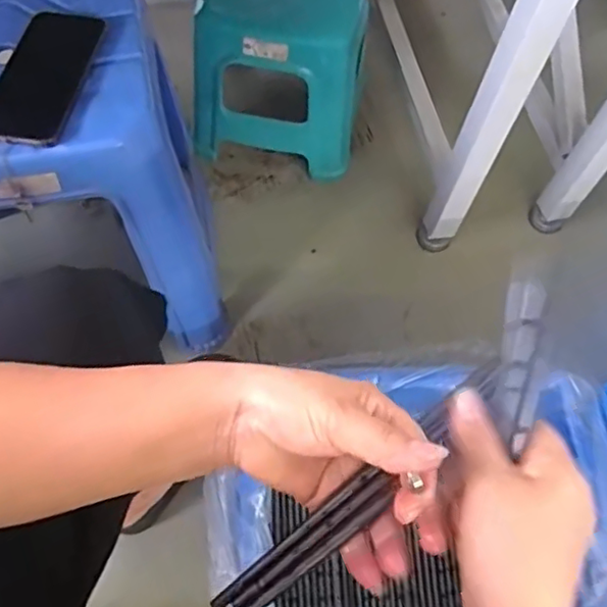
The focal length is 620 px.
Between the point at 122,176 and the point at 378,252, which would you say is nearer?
the point at 122,176

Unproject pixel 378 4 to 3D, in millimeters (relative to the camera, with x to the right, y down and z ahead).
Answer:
(144, -577, 1144)

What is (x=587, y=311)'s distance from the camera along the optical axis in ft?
3.986

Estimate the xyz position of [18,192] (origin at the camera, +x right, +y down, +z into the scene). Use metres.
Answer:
(-0.267, -0.105, 0.561)

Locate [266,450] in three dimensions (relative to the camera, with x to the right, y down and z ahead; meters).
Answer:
(-0.022, 0.081, 0.361)

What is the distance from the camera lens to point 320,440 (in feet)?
1.130

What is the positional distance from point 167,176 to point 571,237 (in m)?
0.865

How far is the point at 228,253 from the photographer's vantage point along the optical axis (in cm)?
99.7

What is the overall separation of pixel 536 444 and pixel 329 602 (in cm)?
49.9

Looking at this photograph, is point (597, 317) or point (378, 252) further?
point (597, 317)

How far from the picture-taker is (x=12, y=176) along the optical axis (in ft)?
1.776

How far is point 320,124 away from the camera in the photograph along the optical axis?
3.163 feet

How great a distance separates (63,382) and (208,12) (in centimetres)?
65.3

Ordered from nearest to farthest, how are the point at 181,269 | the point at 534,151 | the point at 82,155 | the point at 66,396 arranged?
the point at 66,396 < the point at 82,155 < the point at 181,269 < the point at 534,151

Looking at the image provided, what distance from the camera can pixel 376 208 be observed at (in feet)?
3.292

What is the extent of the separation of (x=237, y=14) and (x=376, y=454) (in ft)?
2.356

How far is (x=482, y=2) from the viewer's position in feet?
3.792

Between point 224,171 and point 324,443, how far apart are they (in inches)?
31.81

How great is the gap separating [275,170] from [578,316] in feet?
2.130

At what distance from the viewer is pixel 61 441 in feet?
1.112

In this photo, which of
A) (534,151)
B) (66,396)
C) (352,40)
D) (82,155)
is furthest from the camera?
(534,151)

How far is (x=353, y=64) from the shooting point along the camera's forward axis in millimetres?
908
